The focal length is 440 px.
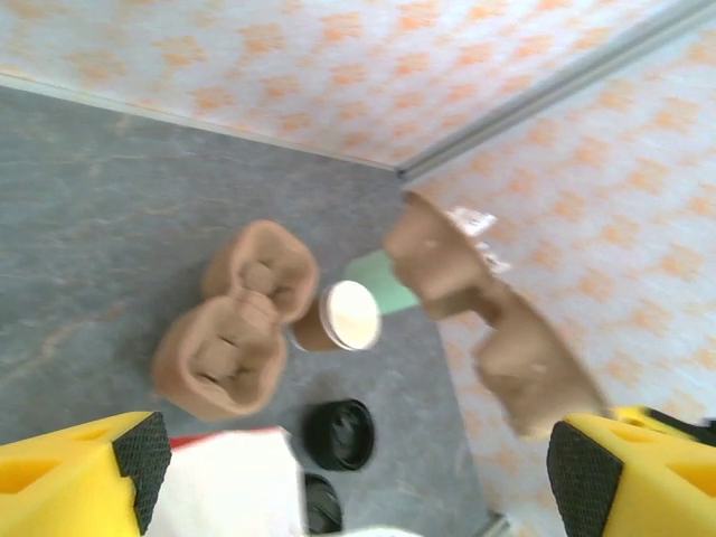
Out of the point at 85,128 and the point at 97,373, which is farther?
the point at 85,128

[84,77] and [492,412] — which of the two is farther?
[492,412]

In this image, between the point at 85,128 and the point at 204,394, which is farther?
the point at 85,128

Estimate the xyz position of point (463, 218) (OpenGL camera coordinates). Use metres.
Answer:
(0.152, 0.070, -0.602)

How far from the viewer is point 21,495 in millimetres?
60

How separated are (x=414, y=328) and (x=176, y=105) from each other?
1.760 feet

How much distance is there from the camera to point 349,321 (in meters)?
0.56

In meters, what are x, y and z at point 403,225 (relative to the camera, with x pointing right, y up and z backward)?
(0.037, 0.032, -0.321)

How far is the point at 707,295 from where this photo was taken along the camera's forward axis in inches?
25.04

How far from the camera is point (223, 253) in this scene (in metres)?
0.49

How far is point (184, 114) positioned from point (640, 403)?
0.82 metres

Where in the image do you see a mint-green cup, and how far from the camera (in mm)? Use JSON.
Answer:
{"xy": [378, 282], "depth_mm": 671}

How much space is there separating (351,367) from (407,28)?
48.0 cm

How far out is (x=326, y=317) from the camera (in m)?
0.54

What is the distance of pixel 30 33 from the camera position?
432mm

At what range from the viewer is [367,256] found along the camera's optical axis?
71.2cm

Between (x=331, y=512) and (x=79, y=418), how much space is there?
10.51 inches

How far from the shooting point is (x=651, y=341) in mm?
684
